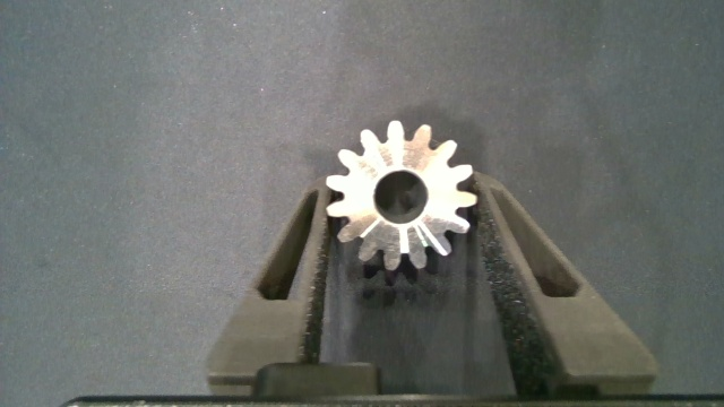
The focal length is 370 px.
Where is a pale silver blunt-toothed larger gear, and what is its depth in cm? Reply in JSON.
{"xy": [403, 199], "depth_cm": 11.3}
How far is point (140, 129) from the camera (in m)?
0.128
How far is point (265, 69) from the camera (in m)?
0.124
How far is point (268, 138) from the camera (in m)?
0.126
